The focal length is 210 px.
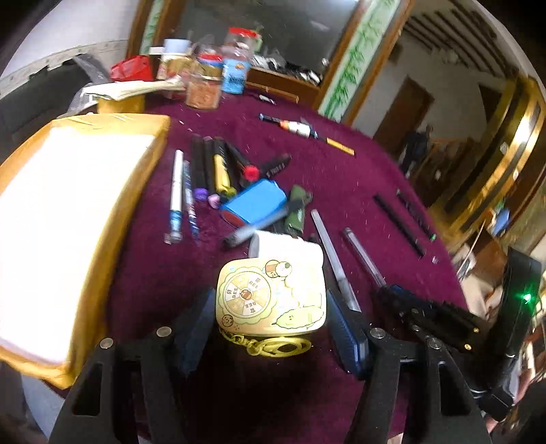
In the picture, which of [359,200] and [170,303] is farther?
[359,200]

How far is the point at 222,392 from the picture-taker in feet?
0.341

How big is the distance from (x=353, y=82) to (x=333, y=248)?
1.419 meters

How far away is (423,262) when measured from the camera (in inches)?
11.38

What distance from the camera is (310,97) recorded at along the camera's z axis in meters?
1.078

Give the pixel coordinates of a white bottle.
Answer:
[290, 247]

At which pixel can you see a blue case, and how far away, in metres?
(255, 202), 0.199 metres

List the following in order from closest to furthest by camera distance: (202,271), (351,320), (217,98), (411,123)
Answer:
(351,320) → (202,271) → (217,98) → (411,123)

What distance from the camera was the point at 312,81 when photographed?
3.319 feet

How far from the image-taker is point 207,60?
0.305 m

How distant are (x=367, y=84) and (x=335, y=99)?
0.270 metres

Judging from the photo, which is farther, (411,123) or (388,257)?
(411,123)

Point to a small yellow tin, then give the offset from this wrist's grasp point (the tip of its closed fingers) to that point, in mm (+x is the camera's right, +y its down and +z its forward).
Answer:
(273, 297), offset (2, -4, -31)

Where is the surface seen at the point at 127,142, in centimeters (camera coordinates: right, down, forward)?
(-20.4, -13.2, 22.7)

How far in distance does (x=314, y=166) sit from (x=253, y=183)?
0.191 meters

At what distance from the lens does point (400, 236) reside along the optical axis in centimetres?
31.2

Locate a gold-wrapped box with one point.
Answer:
(68, 222)

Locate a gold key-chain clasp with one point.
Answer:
(273, 345)

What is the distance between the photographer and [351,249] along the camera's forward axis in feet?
0.797

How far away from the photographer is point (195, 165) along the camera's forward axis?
0.232 meters

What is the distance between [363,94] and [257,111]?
0.979 metres

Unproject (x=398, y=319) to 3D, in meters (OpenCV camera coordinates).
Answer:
(0.117, 0.077, 0.154)
